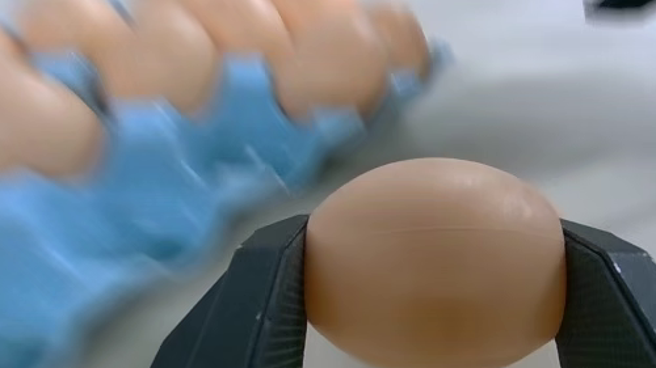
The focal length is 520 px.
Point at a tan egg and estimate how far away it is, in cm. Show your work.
Location: (430, 263)
Endpoints: (305, 268), (566, 268)
Size in pixels = 566 - 305 = 261 px
Real size ≈ 4.5 cm
Distance from the camera = focal length · real size / size in pixels = 520 · 4.5 / 261 = 9.0 cm
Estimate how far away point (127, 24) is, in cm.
20.0
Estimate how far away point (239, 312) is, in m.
0.067
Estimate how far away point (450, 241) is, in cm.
8.3
